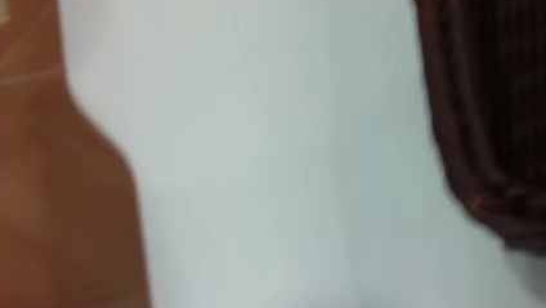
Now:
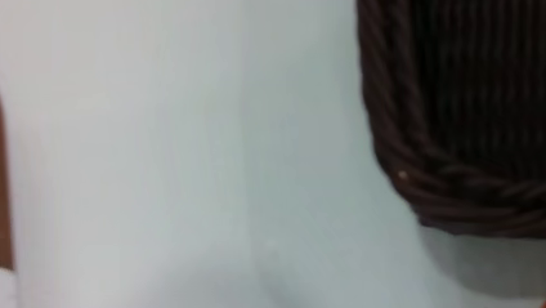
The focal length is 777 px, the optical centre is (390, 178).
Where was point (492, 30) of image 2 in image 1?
out of view
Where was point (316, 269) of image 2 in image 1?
[410, 295]
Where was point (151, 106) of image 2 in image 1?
[256, 159]
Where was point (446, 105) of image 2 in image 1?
[520, 133]
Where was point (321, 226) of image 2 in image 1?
[412, 254]
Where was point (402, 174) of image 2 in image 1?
[471, 199]
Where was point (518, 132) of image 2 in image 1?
out of view
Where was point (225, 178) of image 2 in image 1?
[324, 217]
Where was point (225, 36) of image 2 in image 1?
[316, 91]
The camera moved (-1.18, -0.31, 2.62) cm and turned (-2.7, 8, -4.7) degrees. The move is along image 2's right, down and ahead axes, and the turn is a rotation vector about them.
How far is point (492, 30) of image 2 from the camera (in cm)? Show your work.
In image 1: out of view, so can't triangulate
Depth ≈ 32.5 cm
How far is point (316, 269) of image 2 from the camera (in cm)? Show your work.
In image 1: (410, 295)
Lens distortion: small
With the camera's turn undone = (410, 295) rotated by (2.7, -8, 4.7) degrees = (293, 255)
Disparity in x = 293 - 316 = -23 px
Pixels from centre = 293 - 390 = -97 px
Depth = (focal length × move right - pixels from centre × move ahead) / disparity = (777 × (-1.18) - (-97) × 2.62) / (-23) = (-916.86 - (-254.14)) / (-23) = -662.72 / (-23) = 28.8 cm
